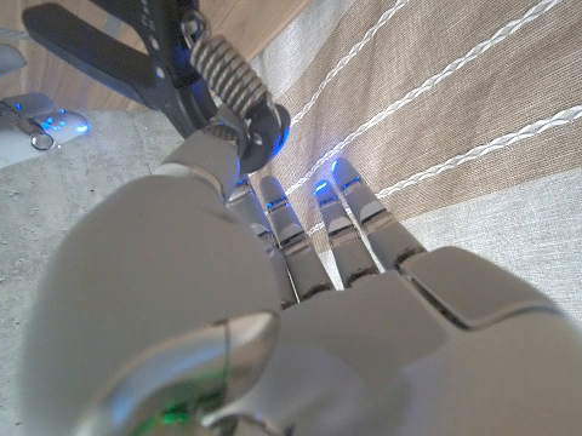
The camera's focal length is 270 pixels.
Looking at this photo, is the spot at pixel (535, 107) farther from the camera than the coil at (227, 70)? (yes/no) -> yes
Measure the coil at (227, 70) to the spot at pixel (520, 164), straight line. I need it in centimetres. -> 35.9 cm
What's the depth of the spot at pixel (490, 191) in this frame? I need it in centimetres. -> 33.2 cm
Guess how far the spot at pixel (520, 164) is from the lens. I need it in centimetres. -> 30.3 cm
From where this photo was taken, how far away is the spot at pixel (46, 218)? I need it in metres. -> 0.567 m
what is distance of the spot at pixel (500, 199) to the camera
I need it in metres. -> 0.326 m
